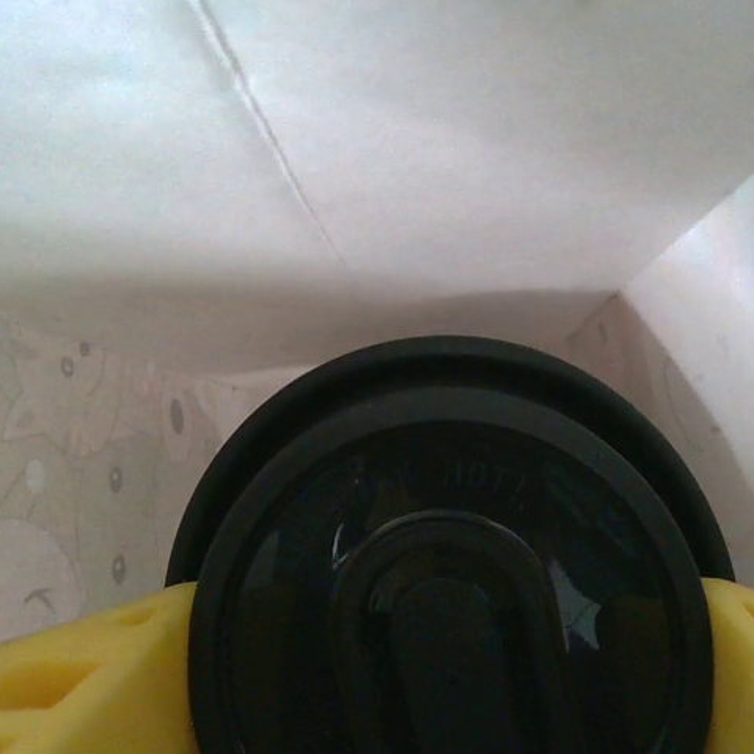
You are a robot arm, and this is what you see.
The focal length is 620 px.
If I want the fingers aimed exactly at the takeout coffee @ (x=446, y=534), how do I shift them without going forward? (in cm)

left 0.1 cm, up 2.1 cm

